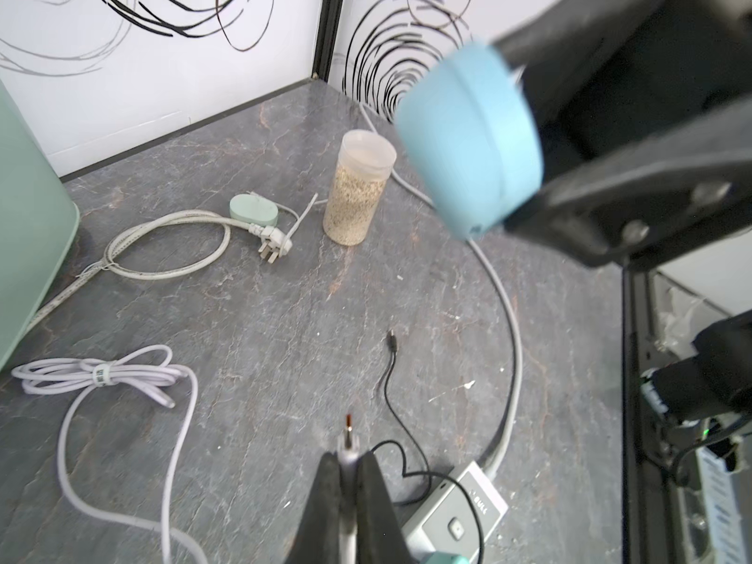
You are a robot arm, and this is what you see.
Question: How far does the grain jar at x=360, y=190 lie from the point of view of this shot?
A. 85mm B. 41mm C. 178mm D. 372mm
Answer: D

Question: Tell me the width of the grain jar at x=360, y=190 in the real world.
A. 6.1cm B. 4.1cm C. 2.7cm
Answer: A

